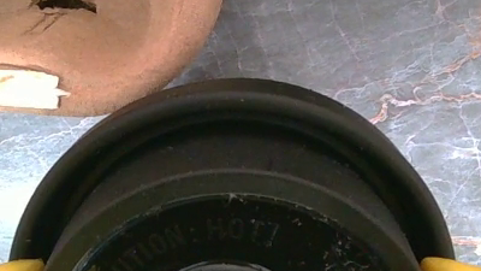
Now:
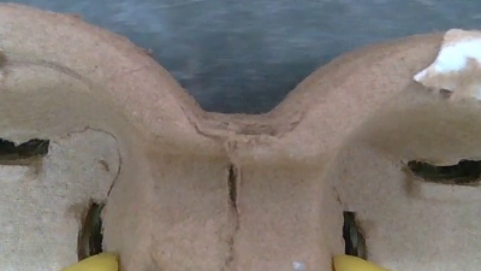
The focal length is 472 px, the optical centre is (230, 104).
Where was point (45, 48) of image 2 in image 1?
out of view
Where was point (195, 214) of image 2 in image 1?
out of view
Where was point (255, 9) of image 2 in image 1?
out of view
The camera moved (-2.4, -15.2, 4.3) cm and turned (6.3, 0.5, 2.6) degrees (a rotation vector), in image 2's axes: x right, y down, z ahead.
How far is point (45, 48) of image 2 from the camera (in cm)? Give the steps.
In image 1: out of view, so can't triangulate
Depth by eye ~ 7.0 cm
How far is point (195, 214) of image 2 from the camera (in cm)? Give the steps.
In image 1: out of view, so can't triangulate
Depth by eye ~ 7.2 cm
